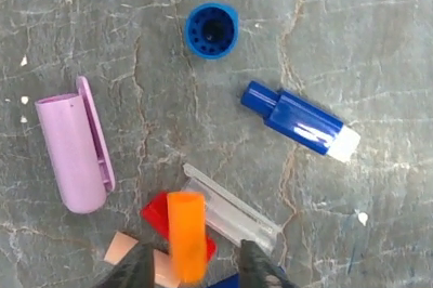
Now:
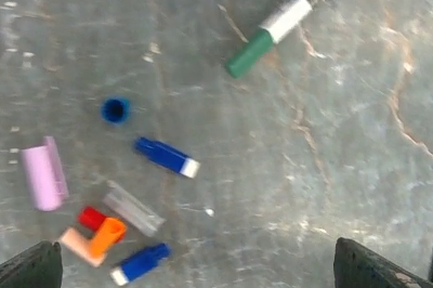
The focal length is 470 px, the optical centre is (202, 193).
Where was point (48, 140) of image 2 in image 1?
[82, 84]
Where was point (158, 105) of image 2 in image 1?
[288, 19]
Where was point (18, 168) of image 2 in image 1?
[34, 131]
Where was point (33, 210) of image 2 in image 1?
[58, 204]
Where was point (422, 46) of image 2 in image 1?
out of view
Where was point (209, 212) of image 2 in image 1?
[362, 219]
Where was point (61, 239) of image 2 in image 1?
[106, 255]
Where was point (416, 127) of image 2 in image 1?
out of view
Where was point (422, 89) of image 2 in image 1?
out of view
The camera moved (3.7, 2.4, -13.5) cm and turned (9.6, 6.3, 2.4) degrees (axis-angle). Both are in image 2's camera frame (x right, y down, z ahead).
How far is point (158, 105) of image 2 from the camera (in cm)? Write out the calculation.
Same point in image 1: (288, 19)
Lens distortion: small
With the camera's turn undone = (288, 19) rotated by (-9.6, -6.3, -2.4) degrees = (227, 104)
Parallax in x = 227 - 158 = 69 px
Pixels from centre = 227 - 202 = 25 px
Depth = (focal length × move right - pixels from centre × move ahead) / parallax = (470 × 3.7 - 25 × (-13.5)) / 69 = (1739 - (-337.5)) / 69 = 2076.5 / 69 = 30.1 cm
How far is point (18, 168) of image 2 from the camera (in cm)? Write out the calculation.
Same point in image 1: (34, 131)
Lens distortion: small
With the camera's turn undone = (34, 131) rotated by (-9.6, -6.3, -2.4) degrees = (-26, 218)
Parallax in y = 218 - 168 = 50 px
Pixels from centre = 218 - 193 = 25 px
Depth = (focal length × move down - pixels from centre × move ahead) / parallax = (470 × 2.4 - 25 × (-13.5)) / 50 = (1128 - (-337.5)) / 50 = 1465.5 / 50 = 29.3 cm
